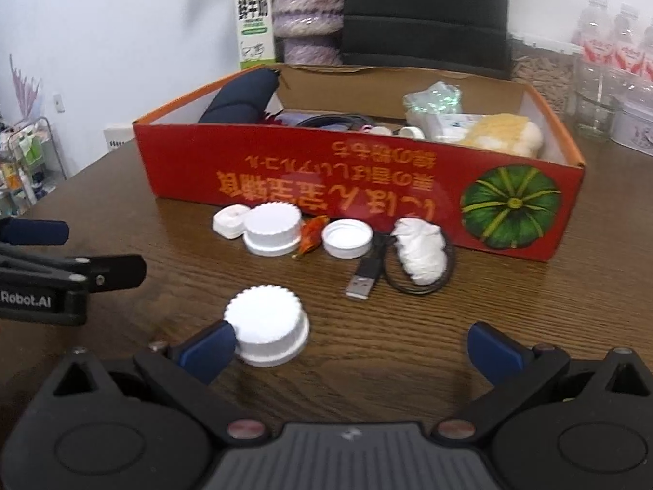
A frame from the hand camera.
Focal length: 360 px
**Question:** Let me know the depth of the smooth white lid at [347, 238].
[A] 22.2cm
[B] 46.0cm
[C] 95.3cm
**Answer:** [A]

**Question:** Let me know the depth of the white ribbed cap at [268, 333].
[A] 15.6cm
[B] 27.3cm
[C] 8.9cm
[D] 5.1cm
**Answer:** [A]

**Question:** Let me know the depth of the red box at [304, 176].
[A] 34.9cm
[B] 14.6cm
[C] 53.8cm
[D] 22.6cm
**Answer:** [D]

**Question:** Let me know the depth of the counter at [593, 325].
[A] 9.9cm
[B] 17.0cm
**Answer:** [B]

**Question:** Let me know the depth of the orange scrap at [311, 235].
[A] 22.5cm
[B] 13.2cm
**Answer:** [A]

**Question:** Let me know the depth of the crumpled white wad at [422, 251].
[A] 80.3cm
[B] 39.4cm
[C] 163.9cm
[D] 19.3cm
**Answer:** [D]

